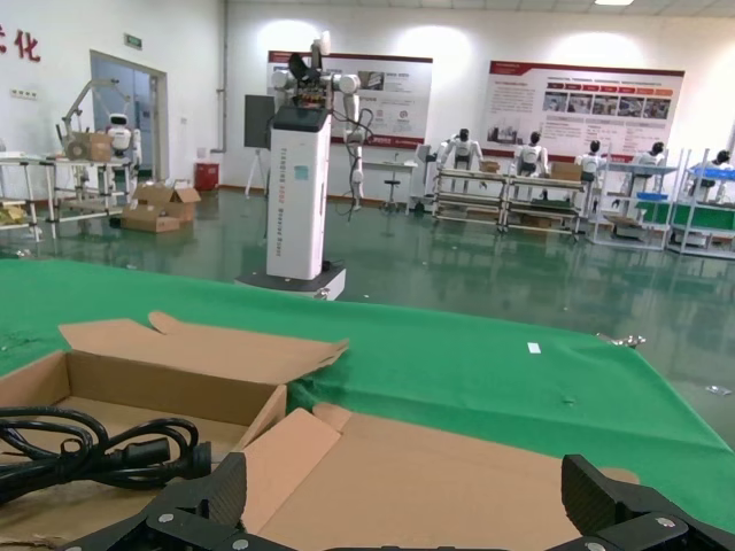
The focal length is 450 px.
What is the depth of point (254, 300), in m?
0.814
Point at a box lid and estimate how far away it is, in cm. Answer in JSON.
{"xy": [236, 355], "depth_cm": 56.9}
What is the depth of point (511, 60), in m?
6.050
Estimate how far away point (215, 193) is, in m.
6.907
